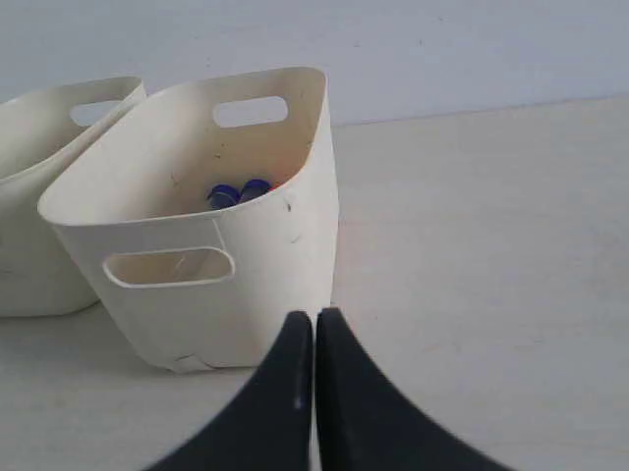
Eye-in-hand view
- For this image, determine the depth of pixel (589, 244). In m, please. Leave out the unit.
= 0.387
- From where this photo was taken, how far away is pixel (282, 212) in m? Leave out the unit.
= 0.253
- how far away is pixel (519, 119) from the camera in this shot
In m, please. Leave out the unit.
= 0.588
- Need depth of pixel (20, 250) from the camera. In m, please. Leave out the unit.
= 0.393
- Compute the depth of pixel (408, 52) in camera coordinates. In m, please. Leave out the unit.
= 0.604
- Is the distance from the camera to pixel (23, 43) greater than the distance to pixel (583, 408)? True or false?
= true
